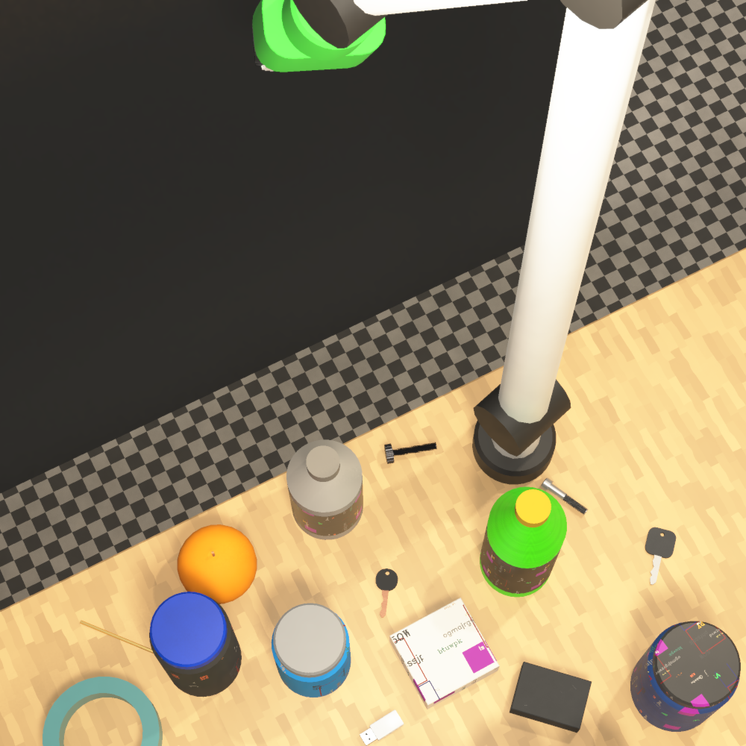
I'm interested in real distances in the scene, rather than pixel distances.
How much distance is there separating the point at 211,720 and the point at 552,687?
31.6 cm

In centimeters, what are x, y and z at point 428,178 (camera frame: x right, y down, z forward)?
(6.9, -24.2, 204.4)

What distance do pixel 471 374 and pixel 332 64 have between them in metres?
1.15

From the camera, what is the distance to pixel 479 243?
2.32 metres

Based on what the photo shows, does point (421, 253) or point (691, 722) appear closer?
point (691, 722)

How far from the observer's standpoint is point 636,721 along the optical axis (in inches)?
59.78

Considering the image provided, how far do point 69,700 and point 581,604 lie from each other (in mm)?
485

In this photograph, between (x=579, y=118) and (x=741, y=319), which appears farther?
(x=741, y=319)

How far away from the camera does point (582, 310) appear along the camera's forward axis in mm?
2371

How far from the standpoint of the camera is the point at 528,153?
212.3cm

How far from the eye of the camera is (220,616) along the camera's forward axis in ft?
4.63

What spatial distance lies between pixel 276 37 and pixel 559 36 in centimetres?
76.5

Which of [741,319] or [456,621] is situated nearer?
[456,621]

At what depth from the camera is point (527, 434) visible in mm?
1478

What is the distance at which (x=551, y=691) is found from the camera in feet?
4.93

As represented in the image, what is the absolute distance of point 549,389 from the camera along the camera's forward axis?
141.4cm

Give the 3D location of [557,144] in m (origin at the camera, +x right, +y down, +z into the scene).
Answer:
(0.114, -0.141, 1.013)

